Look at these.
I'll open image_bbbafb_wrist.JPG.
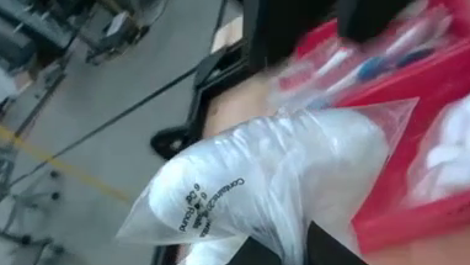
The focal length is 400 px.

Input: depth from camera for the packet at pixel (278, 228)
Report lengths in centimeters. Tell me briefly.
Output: Around 9.0 centimeters.
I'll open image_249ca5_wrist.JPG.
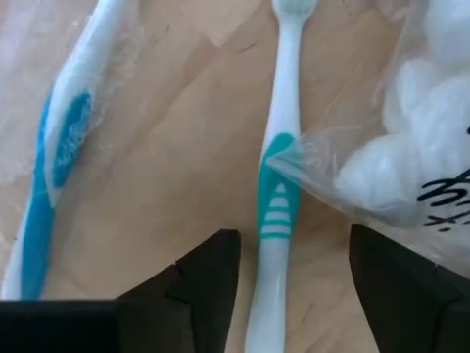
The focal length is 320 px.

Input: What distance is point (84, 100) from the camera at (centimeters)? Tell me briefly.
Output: Somewhere near 10.3 centimeters.
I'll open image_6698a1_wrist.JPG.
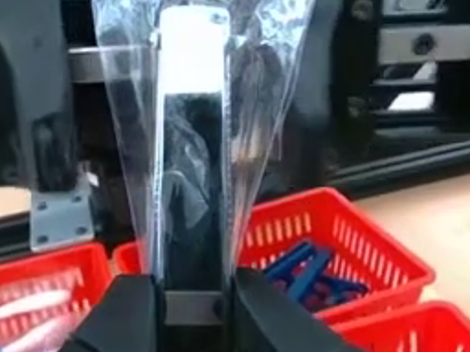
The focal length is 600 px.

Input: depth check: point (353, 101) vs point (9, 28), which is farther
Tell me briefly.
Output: Point (353, 101) lies farther out.
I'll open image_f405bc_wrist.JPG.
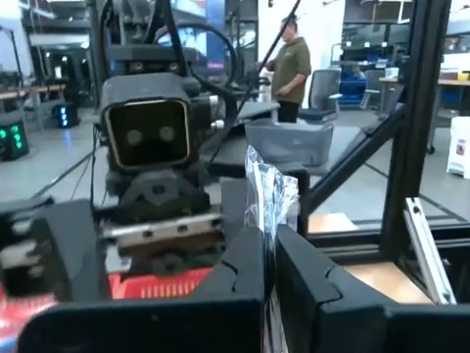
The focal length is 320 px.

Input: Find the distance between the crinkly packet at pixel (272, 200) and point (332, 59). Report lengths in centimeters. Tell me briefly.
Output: The distance is about 540.8 centimeters.
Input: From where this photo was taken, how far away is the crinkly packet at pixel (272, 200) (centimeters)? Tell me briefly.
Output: The camera is 10.8 centimeters from the crinkly packet at pixel (272, 200).
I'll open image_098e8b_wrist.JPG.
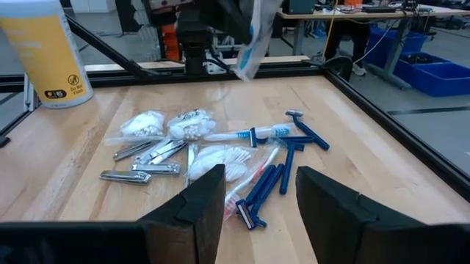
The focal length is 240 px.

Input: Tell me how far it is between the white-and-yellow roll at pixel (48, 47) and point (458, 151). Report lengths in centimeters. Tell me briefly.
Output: roughly 238.4 centimeters
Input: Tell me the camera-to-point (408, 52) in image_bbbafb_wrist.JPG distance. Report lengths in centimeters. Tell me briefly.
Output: 32.4 centimeters.
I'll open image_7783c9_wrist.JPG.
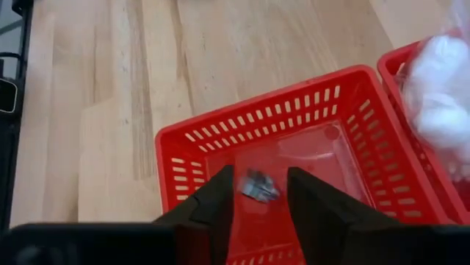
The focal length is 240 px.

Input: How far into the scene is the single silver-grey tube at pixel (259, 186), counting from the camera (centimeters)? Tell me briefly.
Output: About 19.0 centimeters.
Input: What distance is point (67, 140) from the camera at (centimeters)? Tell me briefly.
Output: Around 26.8 centimeters.
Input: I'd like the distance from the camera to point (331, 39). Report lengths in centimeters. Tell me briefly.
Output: It's 21.7 centimeters away.
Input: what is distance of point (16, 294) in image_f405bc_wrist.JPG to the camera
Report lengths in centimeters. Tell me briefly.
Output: The depth is 17.5 centimeters.
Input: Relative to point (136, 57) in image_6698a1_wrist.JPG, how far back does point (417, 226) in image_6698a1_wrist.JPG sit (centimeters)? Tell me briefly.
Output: 36.1 centimeters farther.
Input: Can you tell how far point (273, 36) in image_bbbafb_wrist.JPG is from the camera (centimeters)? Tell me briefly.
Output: Roughly 14.1 centimeters.
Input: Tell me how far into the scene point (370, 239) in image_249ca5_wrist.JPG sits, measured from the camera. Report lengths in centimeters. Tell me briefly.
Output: Depth: 8.8 centimeters.
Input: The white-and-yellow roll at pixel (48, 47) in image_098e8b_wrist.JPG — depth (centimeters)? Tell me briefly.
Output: Somewhere near 45.7 centimeters.
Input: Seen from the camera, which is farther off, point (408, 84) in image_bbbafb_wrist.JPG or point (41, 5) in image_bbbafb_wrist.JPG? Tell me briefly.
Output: That's point (41, 5) in image_bbbafb_wrist.JPG.
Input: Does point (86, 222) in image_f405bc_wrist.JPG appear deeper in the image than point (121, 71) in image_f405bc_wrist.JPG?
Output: no
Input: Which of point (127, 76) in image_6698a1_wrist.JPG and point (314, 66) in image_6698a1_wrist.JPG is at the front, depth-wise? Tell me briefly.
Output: The closer one is point (127, 76) in image_6698a1_wrist.JPG.
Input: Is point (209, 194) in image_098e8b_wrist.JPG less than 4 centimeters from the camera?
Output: no
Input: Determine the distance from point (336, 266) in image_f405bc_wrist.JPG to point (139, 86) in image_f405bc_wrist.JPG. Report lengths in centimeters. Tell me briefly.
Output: Looks like 15.4 centimeters.
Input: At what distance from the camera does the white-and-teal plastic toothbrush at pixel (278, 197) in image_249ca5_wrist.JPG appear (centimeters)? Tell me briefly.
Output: 10.0 centimeters.
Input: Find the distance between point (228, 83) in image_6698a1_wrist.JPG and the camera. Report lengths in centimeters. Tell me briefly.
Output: Estimated at 9.7 centimeters.
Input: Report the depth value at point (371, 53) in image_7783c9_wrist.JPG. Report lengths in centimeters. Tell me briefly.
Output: 20.4 centimeters.
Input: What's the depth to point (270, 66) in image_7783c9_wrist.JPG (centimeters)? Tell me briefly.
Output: 22.7 centimeters from the camera.
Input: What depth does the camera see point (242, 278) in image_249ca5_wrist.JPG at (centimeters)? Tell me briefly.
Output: 11.4 centimeters from the camera.
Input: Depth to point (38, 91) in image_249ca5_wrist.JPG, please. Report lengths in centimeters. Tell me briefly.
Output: The depth is 10.4 centimeters.
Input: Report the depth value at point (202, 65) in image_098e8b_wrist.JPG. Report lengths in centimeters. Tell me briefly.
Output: Close to 63.6 centimeters.
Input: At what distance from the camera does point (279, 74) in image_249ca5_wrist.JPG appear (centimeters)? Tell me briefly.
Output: Around 9.7 centimeters.
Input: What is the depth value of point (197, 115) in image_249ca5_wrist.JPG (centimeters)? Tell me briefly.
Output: 10.4 centimeters, roughly.
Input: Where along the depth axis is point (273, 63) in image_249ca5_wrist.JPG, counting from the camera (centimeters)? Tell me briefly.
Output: 10.0 centimeters.
